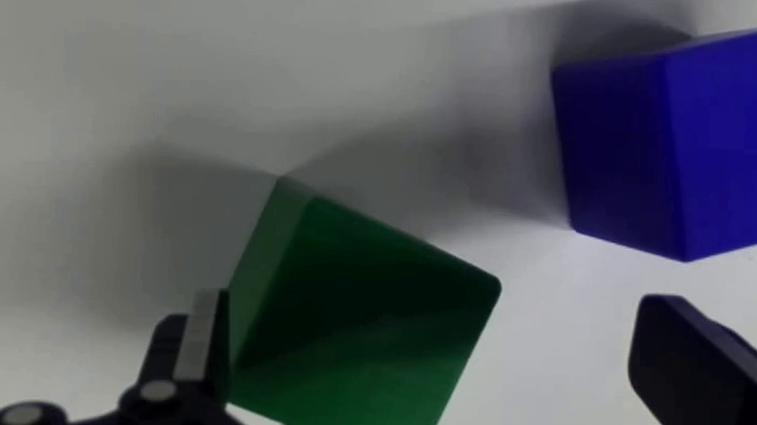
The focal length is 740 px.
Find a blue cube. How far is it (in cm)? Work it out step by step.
Pixel: (705, 125)
Edges: (695, 39), (729, 250)
Size in pixels = √((729 − 695)² + (250 − 39)²) = 214 px
Actual size ≈ 5.0 cm
Depth = focal length × actual size ÷ size in pixels = 740 × 5.0 ÷ 214 = 17.3 cm
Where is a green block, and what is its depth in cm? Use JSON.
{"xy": [363, 306], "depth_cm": 16.2}
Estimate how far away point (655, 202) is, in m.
0.18
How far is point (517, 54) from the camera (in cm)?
21.2
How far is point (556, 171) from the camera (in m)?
0.22
